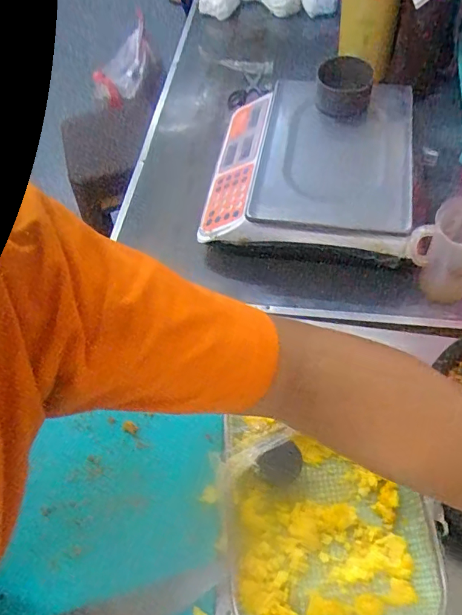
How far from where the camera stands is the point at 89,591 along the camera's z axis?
1.647 feet

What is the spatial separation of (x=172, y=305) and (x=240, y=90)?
2.659 feet

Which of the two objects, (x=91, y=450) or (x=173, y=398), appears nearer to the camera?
(x=173, y=398)

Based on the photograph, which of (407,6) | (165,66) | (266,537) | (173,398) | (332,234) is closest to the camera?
(173,398)

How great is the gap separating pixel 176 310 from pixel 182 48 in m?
0.93

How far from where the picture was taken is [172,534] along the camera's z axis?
20.68 inches

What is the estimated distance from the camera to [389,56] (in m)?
0.88

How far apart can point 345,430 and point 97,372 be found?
16.6 cm

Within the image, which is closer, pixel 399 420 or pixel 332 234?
pixel 399 420

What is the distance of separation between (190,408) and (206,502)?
0.943ft

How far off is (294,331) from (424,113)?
2.276 ft

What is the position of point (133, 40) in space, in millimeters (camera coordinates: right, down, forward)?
(-298, -821, 1463)

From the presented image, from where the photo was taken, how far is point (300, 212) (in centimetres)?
73.3

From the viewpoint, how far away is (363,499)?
1.750 ft

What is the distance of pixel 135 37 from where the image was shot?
4.809 feet

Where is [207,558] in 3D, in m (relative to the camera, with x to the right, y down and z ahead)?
(-0.026, 0.278, 0.506)

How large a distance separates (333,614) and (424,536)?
12.6cm

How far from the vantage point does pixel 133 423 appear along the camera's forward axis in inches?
23.22

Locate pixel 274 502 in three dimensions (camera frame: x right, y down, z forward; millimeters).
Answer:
(50, 227, 532)

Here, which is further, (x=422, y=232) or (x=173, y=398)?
(x=422, y=232)

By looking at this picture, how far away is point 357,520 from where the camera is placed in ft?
1.70

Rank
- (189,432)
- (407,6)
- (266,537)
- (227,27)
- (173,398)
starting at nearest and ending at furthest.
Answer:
(173,398), (266,537), (189,432), (407,6), (227,27)

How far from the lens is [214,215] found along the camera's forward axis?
742 millimetres
